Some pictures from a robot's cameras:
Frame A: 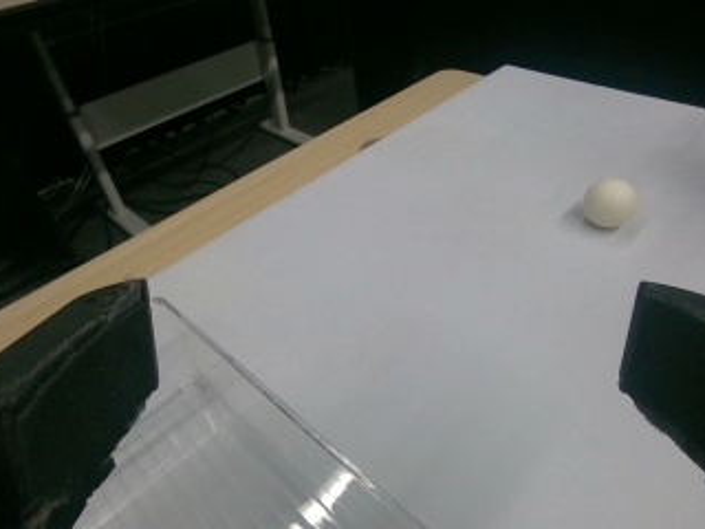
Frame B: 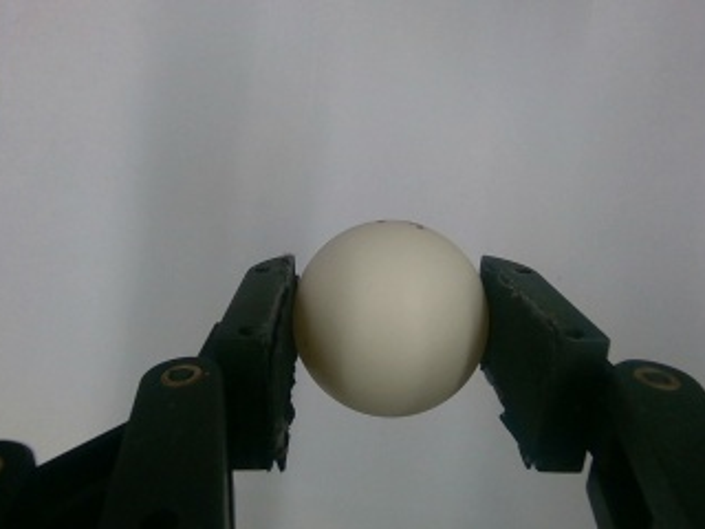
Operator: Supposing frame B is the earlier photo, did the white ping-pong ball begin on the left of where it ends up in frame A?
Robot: yes
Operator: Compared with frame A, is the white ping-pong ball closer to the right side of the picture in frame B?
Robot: no
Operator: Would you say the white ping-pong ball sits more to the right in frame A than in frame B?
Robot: yes
